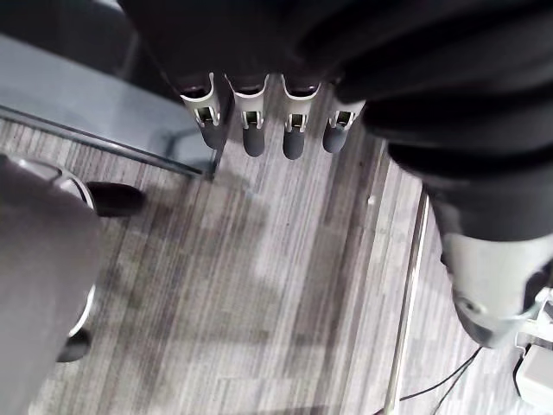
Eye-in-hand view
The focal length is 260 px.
The straight-line distance between point (170, 48) and the grey carpet floor at (258, 284) is 616 millimetres.
The additional distance from the camera to point (377, 203), beyond point (527, 301), is 704 millimetres.
Between point (170, 48) and point (283, 315), the lens is nearest to point (170, 48).
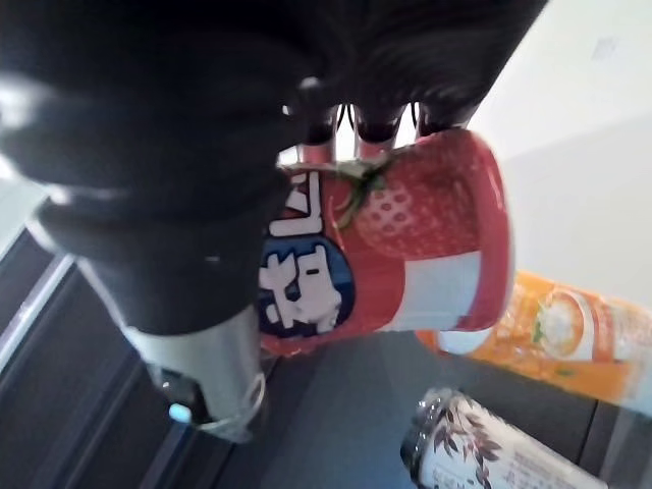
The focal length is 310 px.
The straight-line distance between point (319, 177) and the strawberry cup at (417, 238) is 34 millimetres.
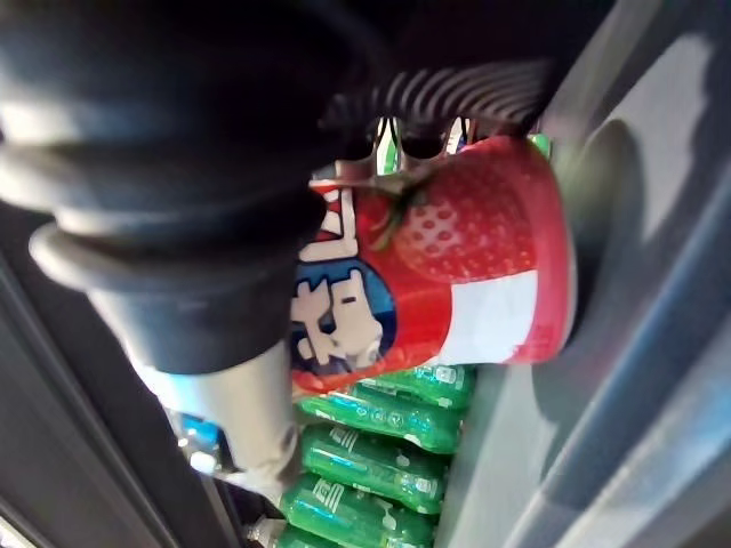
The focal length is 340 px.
The straight-line distance between the jar at (470, 256) and point (97, 51) is 76 millimetres.
